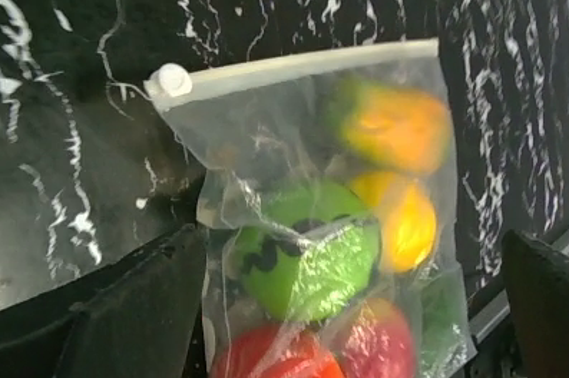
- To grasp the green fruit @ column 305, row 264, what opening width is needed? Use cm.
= 7.7
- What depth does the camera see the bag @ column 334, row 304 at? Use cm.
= 29.5
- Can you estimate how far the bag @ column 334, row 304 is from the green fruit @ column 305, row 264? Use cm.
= 3.0
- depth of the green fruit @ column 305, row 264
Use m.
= 0.282
